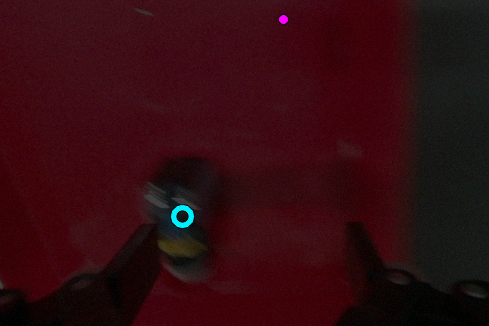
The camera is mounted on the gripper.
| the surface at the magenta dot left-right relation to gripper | right |
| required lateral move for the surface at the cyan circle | left |
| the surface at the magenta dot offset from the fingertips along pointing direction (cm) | 3 |
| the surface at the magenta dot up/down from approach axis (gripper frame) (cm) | up: 10 |
